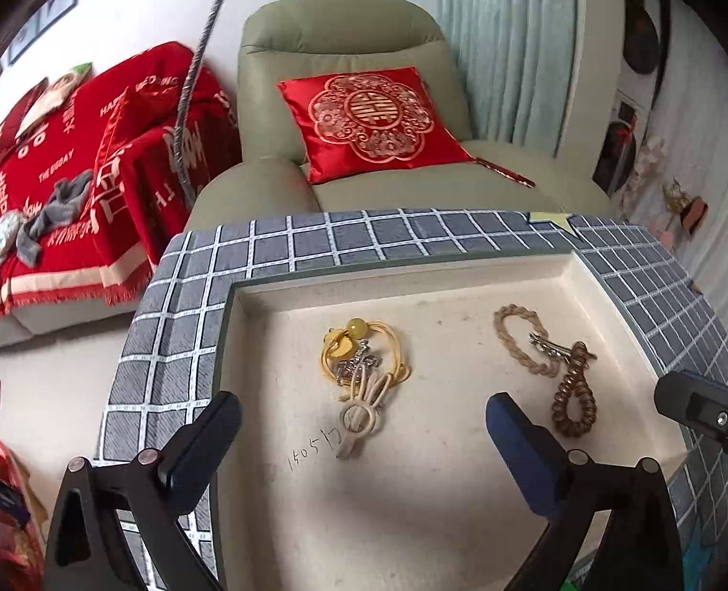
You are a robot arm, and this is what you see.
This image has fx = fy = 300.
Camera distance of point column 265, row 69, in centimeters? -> Somewhere near 65.7 cm.
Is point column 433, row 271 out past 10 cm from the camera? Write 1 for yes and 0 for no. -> 1
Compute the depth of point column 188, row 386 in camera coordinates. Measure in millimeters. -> The depth is 168 mm.
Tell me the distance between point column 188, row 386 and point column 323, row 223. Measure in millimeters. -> ~198 mm
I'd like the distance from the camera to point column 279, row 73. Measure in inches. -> 26.3 in or so.
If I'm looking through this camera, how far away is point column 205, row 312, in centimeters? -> Around 21.3 cm.
